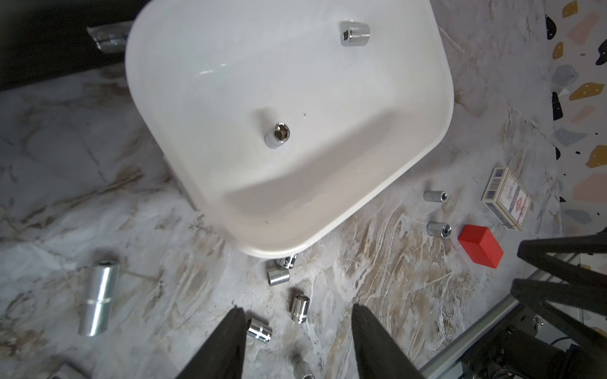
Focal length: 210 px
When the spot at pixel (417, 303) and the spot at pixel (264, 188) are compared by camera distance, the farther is the spot at pixel (417, 303).
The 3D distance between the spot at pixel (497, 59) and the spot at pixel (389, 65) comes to 24.0 cm.
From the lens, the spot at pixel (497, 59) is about 33.5 cm away.
